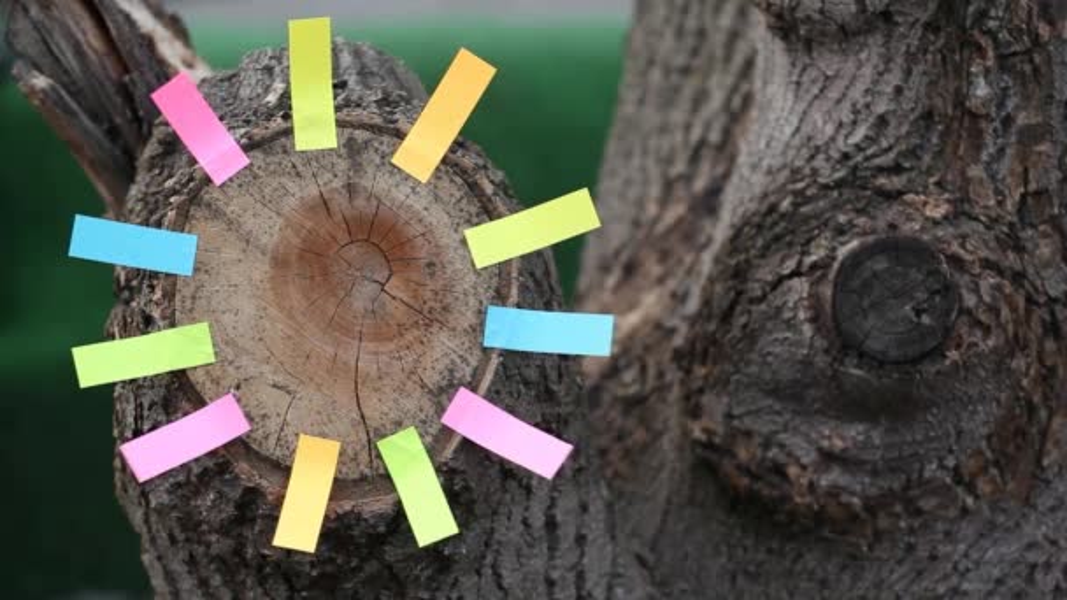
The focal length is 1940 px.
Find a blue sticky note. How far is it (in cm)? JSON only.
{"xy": [548, 332], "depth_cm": 73.4}
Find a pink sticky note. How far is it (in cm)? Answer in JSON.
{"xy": [504, 434], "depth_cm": 72.6}
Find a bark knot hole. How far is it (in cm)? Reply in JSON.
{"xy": [894, 299], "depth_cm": 77.3}
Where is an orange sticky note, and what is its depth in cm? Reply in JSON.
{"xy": [444, 114], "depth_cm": 73.3}
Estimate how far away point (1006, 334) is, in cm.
78.2
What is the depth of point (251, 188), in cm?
72.1
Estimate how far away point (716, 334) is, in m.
0.827
